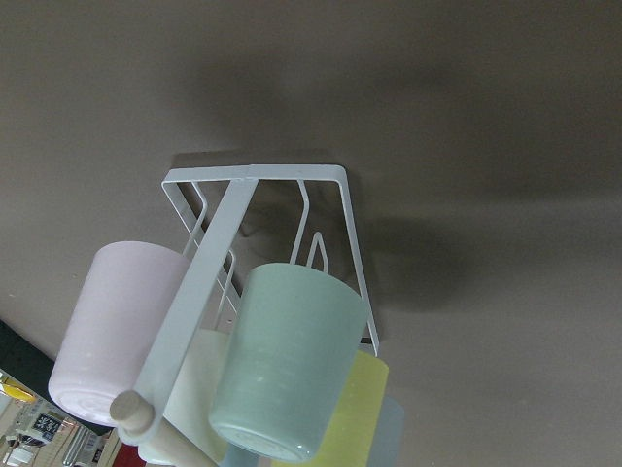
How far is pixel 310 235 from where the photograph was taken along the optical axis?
34.0 cm

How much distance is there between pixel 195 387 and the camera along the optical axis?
0.932ft

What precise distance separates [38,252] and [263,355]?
32.8cm

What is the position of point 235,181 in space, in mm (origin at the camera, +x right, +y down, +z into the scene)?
(-49, -35, 292)

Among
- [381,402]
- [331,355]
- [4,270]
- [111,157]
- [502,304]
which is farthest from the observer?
[4,270]

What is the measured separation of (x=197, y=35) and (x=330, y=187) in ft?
0.392

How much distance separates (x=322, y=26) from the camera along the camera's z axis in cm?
21.7

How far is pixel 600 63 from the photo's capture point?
0.205 m

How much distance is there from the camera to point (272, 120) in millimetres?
265

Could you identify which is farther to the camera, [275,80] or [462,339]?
[462,339]

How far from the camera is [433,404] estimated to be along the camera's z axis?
54.2 cm

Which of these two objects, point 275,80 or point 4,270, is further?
point 4,270

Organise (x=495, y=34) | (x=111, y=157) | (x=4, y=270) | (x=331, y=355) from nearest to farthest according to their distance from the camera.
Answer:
1. (x=495, y=34)
2. (x=331, y=355)
3. (x=111, y=157)
4. (x=4, y=270)

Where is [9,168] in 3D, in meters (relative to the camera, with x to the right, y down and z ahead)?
(-0.233, -0.051, 0.347)

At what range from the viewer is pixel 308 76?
0.238 metres

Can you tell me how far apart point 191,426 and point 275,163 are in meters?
0.171

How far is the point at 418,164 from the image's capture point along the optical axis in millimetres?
269

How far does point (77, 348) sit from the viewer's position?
25.4cm

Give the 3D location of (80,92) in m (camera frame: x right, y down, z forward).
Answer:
(-0.142, -0.087, 0.276)

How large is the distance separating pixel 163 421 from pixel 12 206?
11.16 inches

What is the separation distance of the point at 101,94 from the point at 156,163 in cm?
5.6

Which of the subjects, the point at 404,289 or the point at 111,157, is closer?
the point at 111,157
